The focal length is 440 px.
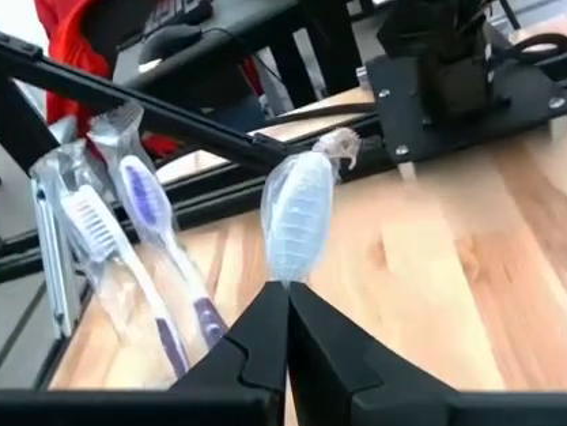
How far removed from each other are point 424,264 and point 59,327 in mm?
316

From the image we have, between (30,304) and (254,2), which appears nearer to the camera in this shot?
(254,2)

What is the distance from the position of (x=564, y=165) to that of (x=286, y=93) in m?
1.151

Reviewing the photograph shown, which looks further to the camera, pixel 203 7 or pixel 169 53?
pixel 203 7

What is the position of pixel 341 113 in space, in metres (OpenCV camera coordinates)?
(0.062, -0.108, 0.490)

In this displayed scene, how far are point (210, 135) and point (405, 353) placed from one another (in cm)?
22.9

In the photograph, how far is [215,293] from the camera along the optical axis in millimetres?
348

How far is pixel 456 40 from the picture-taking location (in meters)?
0.319

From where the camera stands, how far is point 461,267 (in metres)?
0.281

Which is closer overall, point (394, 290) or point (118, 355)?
point (394, 290)

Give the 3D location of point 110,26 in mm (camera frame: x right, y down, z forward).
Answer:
(-516, -556, 1280)

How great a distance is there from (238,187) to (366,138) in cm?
12.8

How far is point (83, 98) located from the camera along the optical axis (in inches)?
13.77

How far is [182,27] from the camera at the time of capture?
0.747 meters

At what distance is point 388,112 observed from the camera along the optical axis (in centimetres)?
40.4

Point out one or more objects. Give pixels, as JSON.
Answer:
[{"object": "clear-wrapped pale toothbrush", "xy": [299, 213]}]

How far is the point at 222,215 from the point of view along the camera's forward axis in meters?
0.423

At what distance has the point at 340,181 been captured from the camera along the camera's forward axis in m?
0.394
